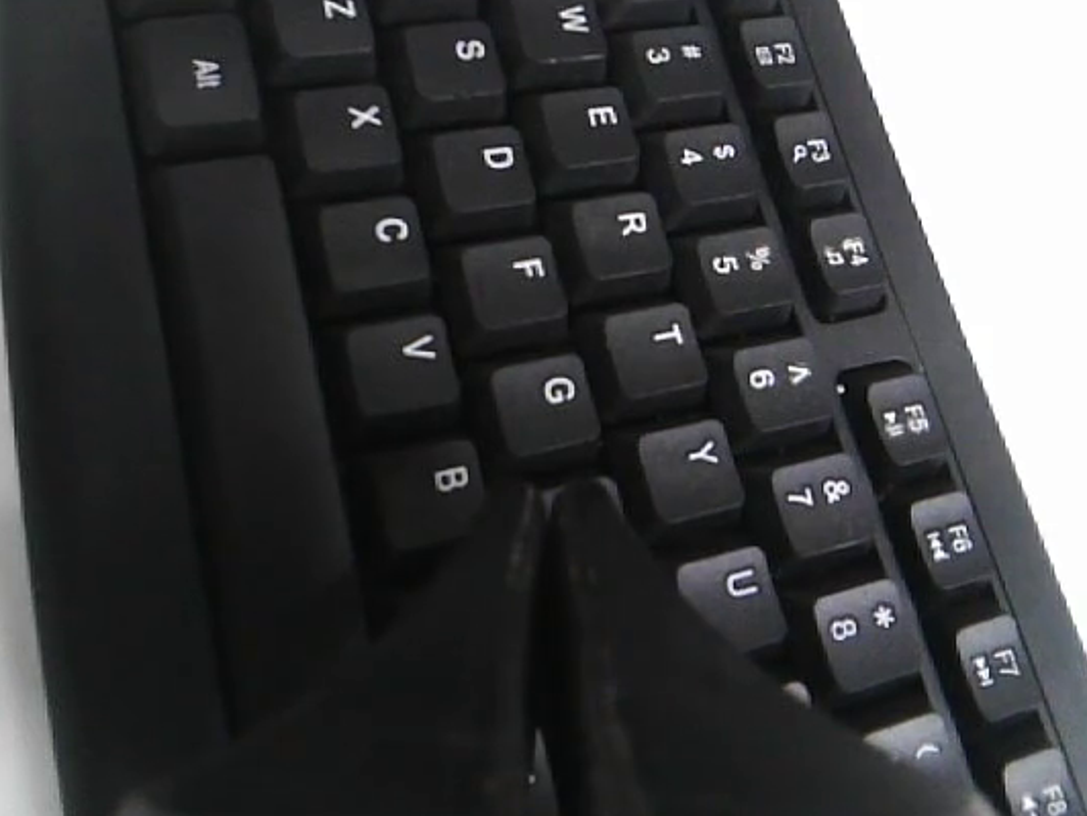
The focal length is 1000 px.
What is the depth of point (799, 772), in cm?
5.9
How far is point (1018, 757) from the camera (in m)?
0.148
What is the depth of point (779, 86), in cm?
17.4
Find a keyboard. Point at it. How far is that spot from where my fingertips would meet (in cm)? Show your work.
Where the fingertips would meet: at (546, 608), depth: about 12.0 cm
Keyboard: at (415, 191), depth: about 15.3 cm
Ahead = object depth - fingertip depth = 15.3 - 12.0 = 3.3 cm
Right of the fingertips: about -1.9 cm
Down from the fingertips: about -5.4 cm
Straight-line distance = sqrt(ahead^2 + right^2 + down^2) = sqrt(3.3^2 + (-1.9)^2 + (-5.4)^2) = 6.6 cm
